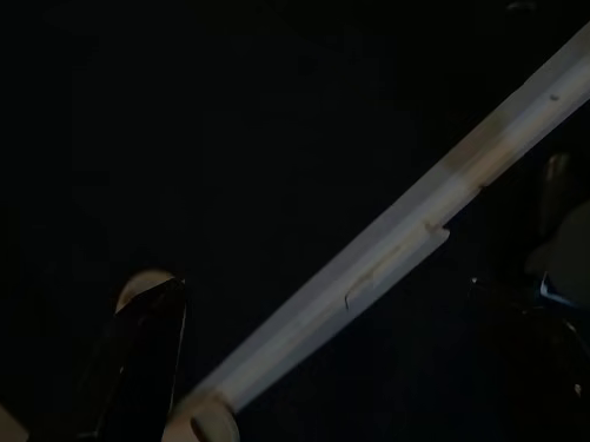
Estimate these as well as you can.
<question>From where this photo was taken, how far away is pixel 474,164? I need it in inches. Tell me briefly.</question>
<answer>Approximately 21.3 inches.</answer>
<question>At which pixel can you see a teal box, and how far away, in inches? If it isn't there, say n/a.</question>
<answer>n/a</answer>
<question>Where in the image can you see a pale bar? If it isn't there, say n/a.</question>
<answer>428,218</answer>
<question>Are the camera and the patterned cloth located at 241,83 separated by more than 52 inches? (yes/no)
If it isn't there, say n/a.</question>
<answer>n/a</answer>
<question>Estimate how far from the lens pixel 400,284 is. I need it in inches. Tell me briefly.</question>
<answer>Roughly 22.1 inches from the viewpoint.</answer>
